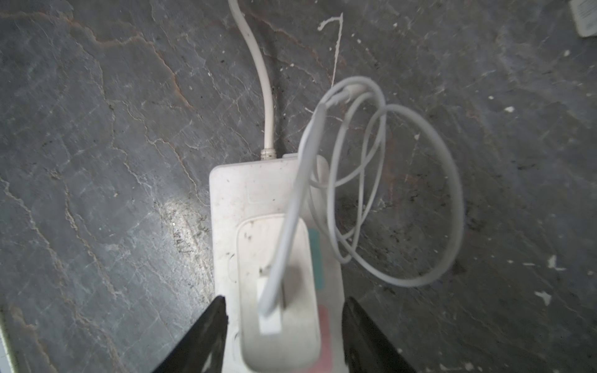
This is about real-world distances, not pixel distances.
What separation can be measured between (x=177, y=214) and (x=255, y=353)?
4.91 inches

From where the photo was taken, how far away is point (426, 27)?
177 millimetres

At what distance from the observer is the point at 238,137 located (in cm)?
16.9

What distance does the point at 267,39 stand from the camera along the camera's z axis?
7.04 inches

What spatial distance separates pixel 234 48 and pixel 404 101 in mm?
147

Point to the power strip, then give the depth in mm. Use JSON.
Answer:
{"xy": [246, 187], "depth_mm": 133}

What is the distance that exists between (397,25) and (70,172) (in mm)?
293

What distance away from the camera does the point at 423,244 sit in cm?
15.6

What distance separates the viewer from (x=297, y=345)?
6.7 cm

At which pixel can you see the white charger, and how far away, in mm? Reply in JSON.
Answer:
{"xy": [297, 342], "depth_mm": 67}

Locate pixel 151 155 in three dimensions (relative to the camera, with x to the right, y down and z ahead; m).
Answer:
(-0.108, -0.023, 0.168)

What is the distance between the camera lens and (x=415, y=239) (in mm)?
156

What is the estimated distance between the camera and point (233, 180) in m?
0.134

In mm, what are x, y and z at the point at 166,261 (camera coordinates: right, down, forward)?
(-89, 53, 158)

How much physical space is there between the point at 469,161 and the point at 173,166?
0.233m

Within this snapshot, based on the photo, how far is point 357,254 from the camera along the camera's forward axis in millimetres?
155

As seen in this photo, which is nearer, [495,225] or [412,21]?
[495,225]

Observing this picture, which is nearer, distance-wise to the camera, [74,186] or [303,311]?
[303,311]

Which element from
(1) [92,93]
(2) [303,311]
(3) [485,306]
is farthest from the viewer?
(1) [92,93]
